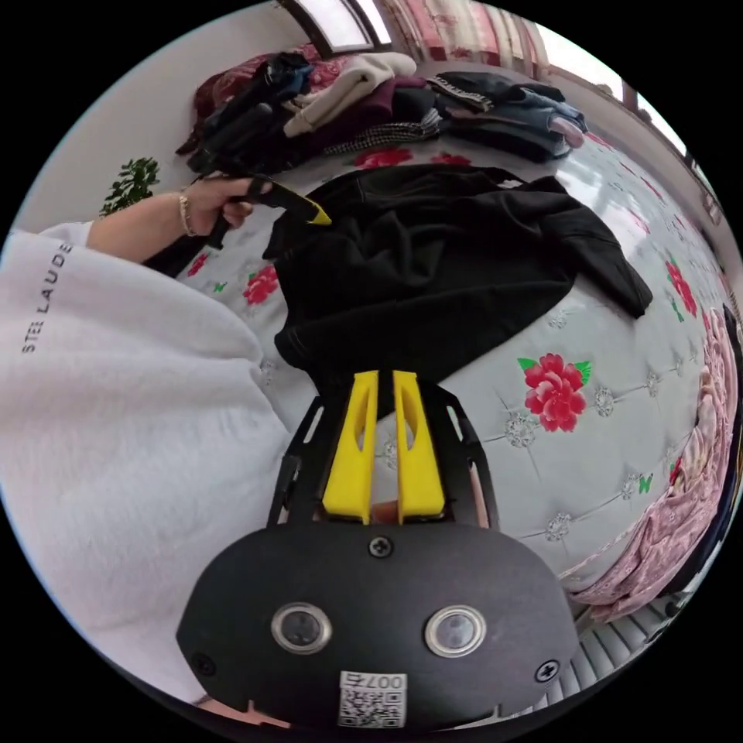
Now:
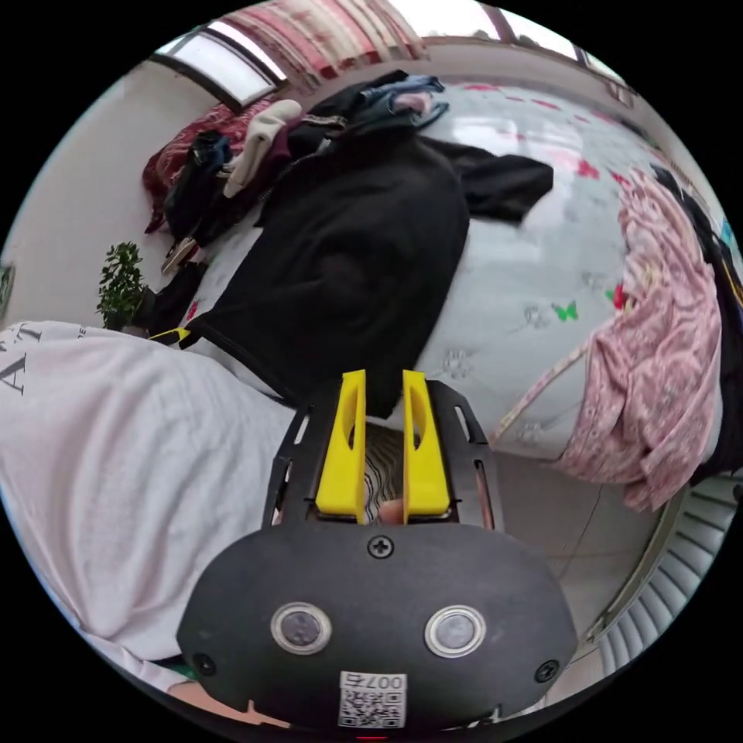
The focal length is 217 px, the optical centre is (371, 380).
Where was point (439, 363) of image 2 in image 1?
[544, 522]
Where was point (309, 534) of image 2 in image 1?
on the gripper
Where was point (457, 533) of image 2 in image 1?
on the gripper
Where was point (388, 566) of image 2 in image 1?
on the gripper
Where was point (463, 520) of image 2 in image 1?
on the gripper
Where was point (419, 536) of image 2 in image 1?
on the gripper
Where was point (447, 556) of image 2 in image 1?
on the gripper
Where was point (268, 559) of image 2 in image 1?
on the gripper
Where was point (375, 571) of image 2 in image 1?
on the gripper
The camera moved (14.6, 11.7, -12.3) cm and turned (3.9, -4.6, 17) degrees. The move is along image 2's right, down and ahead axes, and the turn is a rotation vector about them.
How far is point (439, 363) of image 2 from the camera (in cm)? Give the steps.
In image 1: (544, 522)
Lens distortion: too large to triangulate
Depth ≈ 25.1 cm
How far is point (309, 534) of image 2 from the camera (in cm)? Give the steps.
In image 1: it moves with the camera, so can't triangulate
Depth ≈ 4.7 cm
